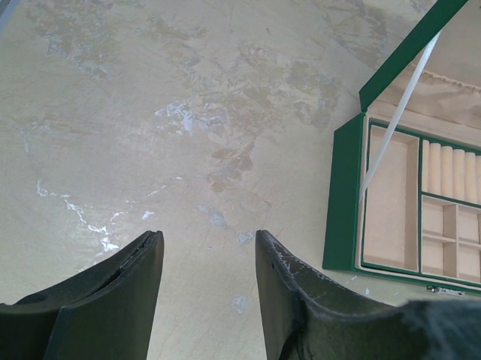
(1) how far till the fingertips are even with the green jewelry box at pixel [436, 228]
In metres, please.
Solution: Looks like 0.120 m.
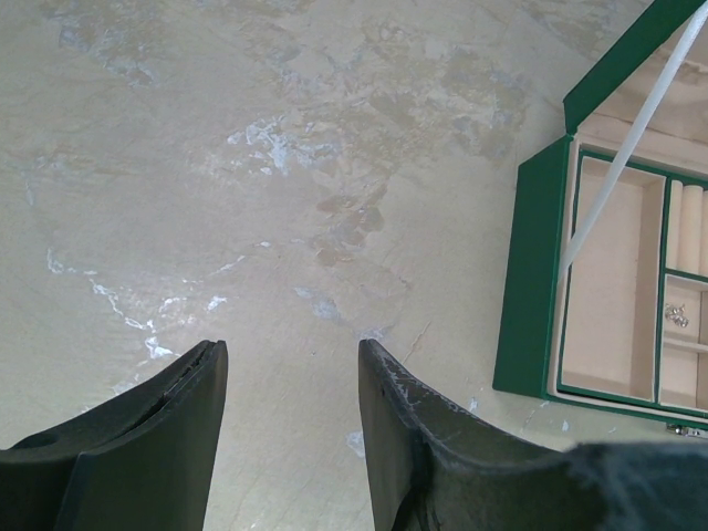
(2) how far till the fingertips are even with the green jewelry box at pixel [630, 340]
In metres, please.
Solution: Looks like 0.091 m.
